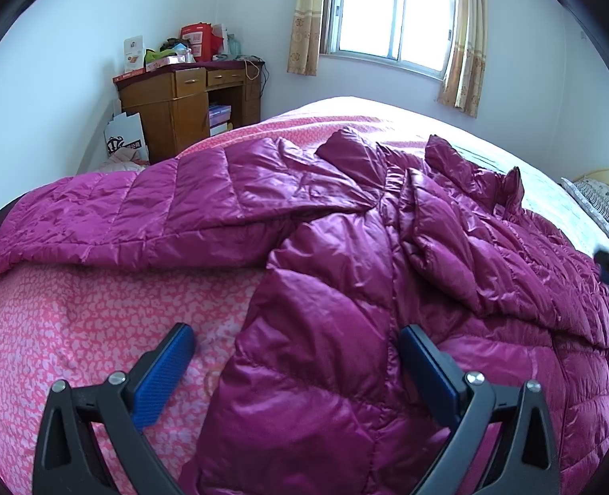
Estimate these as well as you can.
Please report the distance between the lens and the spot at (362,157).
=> The depth is 19.1 cm.
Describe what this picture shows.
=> A purple puffer jacket lies spread out on a bed with a pink patterned cover, in front of a gripper, with a wooden desk and a curtained window in the background.
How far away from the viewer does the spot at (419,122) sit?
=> 70.2 cm, roughly.
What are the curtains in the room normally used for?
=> They are normally used to cover a window and block light or give privacy.
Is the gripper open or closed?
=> The gripper is open, with its two fingers spread apart.
